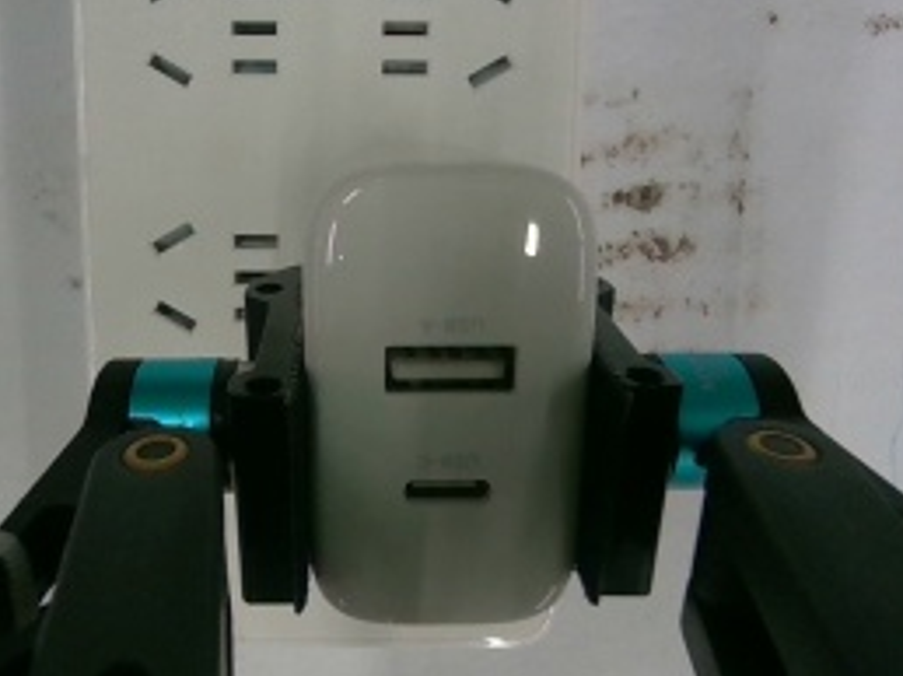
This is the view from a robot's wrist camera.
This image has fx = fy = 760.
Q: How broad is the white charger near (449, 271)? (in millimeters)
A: Roughly 30 millimeters
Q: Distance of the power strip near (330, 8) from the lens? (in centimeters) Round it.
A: Roughly 13 centimeters
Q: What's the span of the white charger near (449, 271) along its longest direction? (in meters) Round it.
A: Roughly 0.05 meters
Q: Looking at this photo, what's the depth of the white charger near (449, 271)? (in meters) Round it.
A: Roughly 0.08 meters
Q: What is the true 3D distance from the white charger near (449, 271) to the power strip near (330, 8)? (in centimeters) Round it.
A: Roughly 7 centimeters
